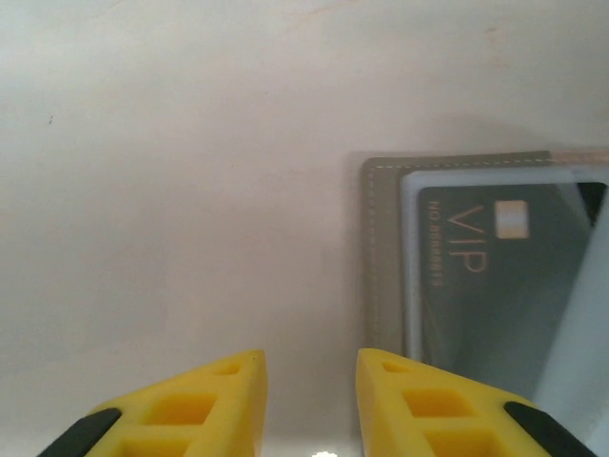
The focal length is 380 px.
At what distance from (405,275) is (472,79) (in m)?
0.069

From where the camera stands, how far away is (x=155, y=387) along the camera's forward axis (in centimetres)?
7.1

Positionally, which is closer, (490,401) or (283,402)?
(490,401)

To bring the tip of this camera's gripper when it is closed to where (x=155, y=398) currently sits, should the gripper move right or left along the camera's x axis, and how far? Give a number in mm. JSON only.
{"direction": "left", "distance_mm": 28}

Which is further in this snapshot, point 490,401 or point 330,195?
point 330,195

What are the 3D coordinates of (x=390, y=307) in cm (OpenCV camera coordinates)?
(2.8, 2.6, 12.1)

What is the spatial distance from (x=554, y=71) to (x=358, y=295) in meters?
0.097

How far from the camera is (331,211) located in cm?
12.7

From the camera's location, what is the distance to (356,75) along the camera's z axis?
5.11 inches

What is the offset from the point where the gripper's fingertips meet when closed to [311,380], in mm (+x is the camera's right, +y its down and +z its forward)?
(1, 15, 29)

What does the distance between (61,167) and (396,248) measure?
0.130 metres

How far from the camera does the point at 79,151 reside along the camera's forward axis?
14.3 cm

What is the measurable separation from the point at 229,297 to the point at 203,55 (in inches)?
3.53

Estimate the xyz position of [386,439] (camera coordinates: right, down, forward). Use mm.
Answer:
(14, 35, 62)

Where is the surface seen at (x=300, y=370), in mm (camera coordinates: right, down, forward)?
(-2, 47, 124)

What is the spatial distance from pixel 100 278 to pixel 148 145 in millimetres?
52

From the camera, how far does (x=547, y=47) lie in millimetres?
122

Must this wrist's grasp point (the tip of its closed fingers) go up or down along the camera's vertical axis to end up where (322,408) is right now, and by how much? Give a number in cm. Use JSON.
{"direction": "down", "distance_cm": 2.4}

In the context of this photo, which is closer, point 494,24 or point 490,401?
point 490,401

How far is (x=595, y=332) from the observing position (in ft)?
0.355

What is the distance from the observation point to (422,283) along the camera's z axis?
120 millimetres

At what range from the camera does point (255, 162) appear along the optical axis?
132mm

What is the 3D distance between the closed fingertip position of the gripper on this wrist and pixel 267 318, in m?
0.036

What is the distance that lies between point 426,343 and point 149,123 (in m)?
0.125

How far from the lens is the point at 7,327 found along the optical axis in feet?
0.463
